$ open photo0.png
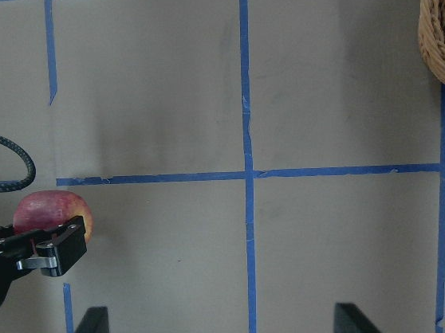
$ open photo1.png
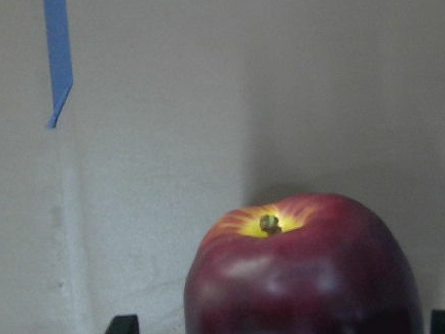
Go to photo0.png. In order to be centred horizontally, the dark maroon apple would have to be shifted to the right.
